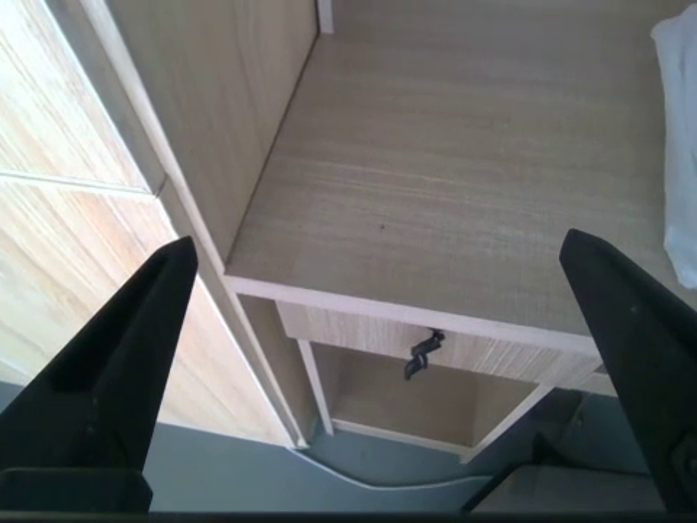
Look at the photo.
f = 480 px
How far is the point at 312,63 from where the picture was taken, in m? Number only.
0.515
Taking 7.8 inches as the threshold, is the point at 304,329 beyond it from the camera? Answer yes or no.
yes
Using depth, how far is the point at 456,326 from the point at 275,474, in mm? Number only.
739
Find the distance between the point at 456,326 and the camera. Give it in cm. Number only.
37.2
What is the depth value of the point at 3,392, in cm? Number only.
106.0
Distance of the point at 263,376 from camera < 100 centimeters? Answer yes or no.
yes
